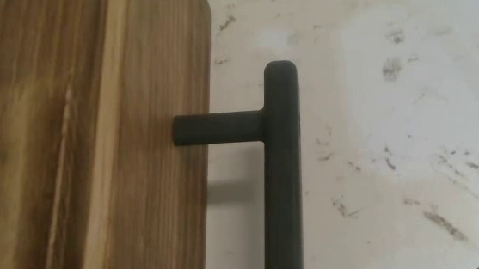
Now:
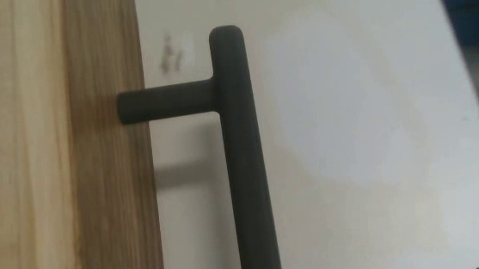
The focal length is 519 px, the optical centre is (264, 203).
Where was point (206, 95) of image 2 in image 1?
moved
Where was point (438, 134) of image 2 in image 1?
out of view
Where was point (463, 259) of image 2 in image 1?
out of view
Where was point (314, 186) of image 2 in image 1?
out of view
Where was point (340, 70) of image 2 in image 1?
out of view
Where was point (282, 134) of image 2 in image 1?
out of view
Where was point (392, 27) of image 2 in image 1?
out of view
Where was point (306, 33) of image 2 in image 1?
out of view
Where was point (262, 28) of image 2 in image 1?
out of view
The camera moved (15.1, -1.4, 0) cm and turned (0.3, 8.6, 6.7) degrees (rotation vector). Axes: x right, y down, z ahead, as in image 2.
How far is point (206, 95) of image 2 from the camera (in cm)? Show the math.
In image 1: it moved, so can't triangulate
Estimated depth: about 20.4 cm
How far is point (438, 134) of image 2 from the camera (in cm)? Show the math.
In image 1: out of view, so can't triangulate
Estimated depth: about 27.3 cm
